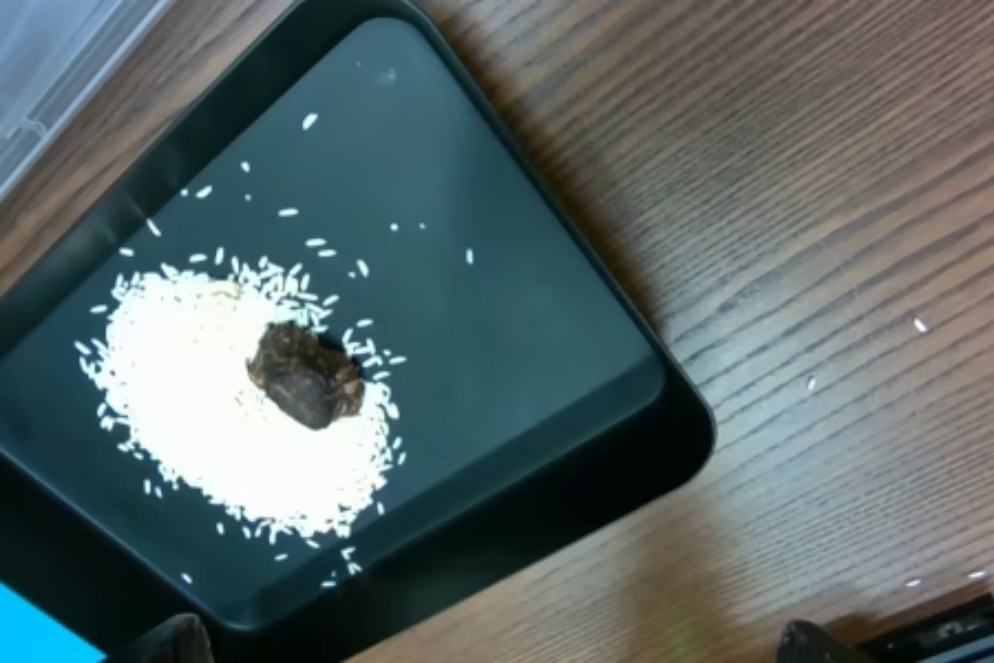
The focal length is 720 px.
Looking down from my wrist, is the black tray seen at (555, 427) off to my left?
nope
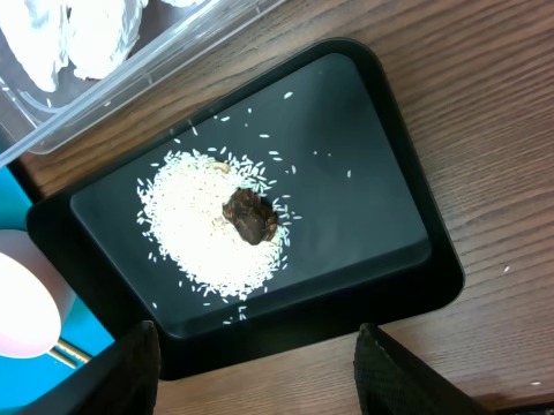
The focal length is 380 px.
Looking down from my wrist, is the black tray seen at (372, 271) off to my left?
nope
